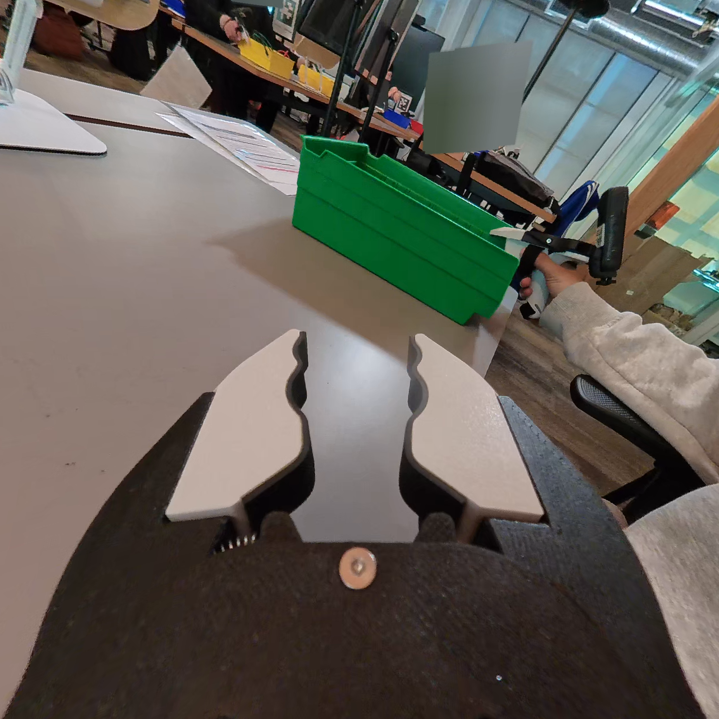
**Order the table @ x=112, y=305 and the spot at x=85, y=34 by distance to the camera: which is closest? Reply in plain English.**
The table @ x=112, y=305 is the nearer one.

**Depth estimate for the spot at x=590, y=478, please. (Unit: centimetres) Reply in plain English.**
150.6 centimetres, roughly.

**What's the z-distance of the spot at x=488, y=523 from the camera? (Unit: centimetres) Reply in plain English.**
Close to 6.1 centimetres.

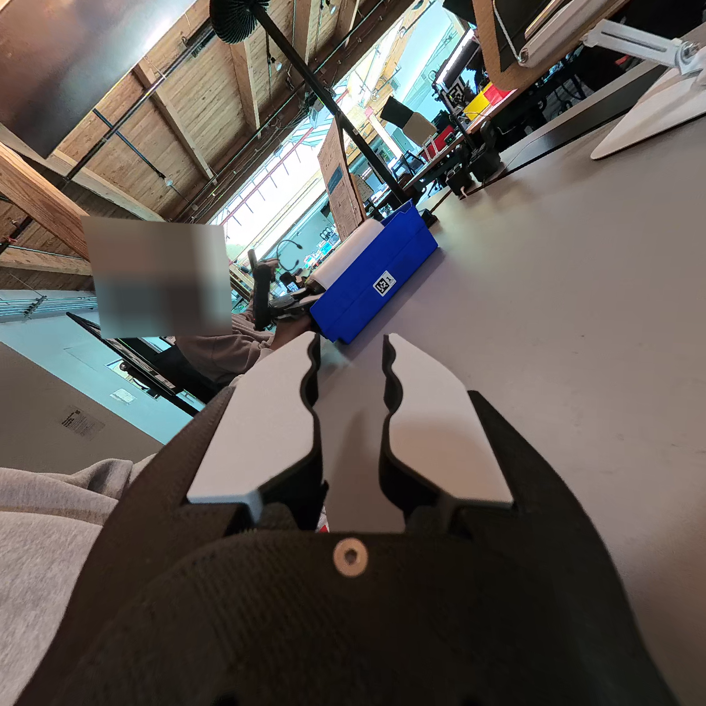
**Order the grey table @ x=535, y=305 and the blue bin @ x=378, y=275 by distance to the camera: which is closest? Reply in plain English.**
The grey table is the nearer one.

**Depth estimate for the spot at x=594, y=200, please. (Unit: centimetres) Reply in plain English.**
29.2 centimetres, roughly.

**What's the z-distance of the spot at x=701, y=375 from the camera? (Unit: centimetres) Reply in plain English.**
Close to 13.3 centimetres.

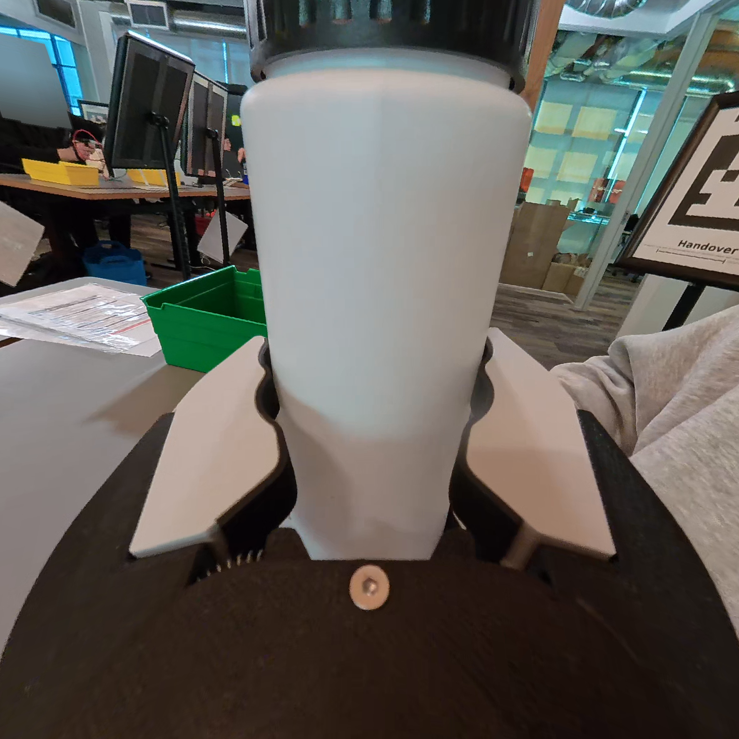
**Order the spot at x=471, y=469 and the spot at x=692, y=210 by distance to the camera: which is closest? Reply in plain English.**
The spot at x=471, y=469 is the nearer one.

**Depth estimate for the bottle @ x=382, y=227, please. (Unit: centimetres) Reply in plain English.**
7.1 centimetres, roughly.

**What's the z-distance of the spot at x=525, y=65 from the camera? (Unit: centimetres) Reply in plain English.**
Close to 6.9 centimetres.

